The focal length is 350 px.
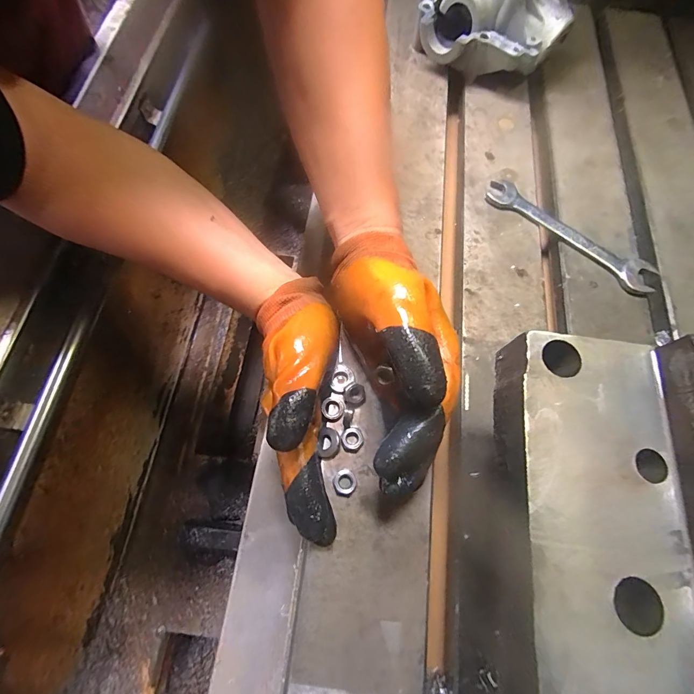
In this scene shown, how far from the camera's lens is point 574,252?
344mm

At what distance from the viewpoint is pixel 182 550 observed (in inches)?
27.39

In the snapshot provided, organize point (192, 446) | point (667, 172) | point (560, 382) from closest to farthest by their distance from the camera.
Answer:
point (560, 382) → point (667, 172) → point (192, 446)

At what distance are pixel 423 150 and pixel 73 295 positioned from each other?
47.2 centimetres

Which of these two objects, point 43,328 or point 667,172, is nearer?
point 667,172

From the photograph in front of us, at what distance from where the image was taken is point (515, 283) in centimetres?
33.0

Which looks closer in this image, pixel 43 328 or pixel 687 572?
pixel 687 572

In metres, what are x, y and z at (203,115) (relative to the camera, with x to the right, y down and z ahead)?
(-0.378, -0.609, 0.907)

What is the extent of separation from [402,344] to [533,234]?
0.848 feet

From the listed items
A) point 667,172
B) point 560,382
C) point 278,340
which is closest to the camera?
point 560,382

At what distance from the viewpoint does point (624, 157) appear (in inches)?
15.56

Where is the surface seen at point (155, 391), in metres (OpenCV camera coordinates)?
(-0.409, 0.095, 0.736)

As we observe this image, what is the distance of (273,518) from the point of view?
1.065 ft

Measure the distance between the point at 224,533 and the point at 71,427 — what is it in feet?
1.029

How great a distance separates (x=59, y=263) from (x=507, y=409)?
53.2 centimetres

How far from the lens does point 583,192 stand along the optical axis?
14.57 inches

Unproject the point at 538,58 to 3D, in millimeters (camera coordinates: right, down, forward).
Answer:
(221, -332, 397)

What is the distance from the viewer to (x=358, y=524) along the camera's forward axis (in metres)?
0.253

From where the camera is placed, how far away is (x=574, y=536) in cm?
14.4

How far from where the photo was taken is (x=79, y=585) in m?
0.595

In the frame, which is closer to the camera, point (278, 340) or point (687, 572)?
point (687, 572)

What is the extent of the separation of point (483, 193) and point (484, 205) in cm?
1.5

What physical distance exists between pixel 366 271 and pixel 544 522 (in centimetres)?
15.6
